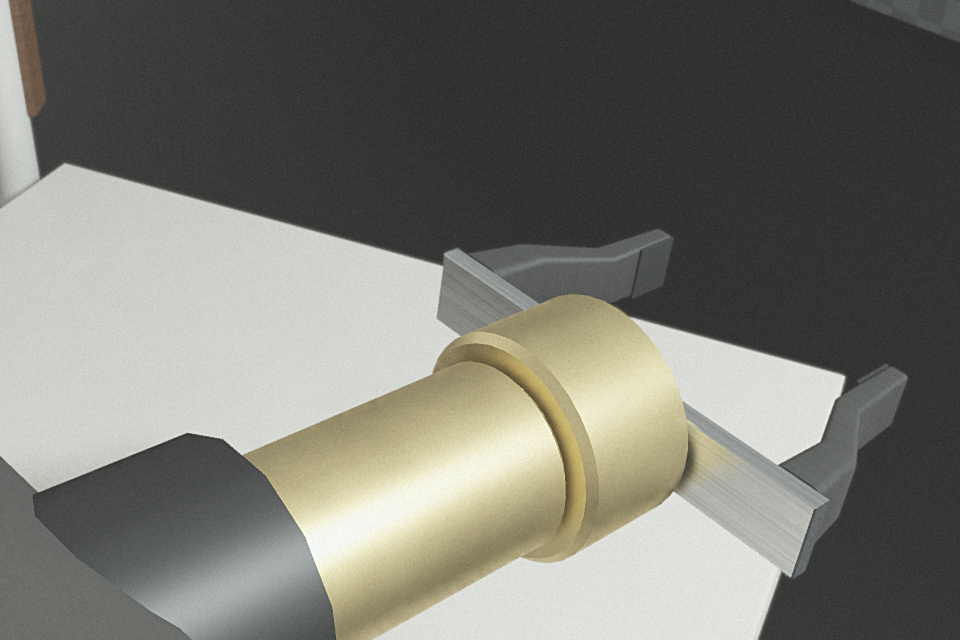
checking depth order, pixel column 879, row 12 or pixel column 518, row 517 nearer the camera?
pixel column 518, row 517
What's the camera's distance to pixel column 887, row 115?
99.7 inches
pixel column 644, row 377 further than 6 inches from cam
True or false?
true
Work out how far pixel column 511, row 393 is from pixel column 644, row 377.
1.4 inches
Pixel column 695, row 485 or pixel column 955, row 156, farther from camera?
pixel column 955, row 156
